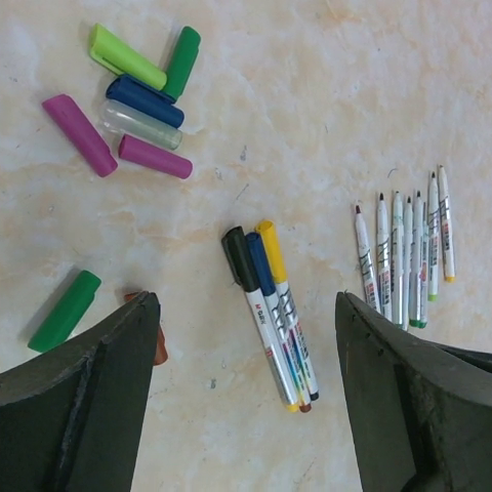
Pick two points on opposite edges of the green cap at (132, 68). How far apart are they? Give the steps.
Actual size ≈ 4.0 cm
Opposite edges: (89, 36), (159, 88)
Apparent size = √((159 − 89)² + (88 − 36)²) = 87 px
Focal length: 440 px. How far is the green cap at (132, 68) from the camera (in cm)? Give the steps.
Depth = focal length × actual size ÷ apparent size = 440 × 4.0 ÷ 87 = 20.2 cm
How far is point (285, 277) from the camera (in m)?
0.300
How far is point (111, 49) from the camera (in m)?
0.208
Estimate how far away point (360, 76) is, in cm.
36.9
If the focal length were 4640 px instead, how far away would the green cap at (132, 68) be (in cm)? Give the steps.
Depth = focal length × actual size ÷ apparent size = 4640 × 4.0 ÷ 87 = 213.3 cm
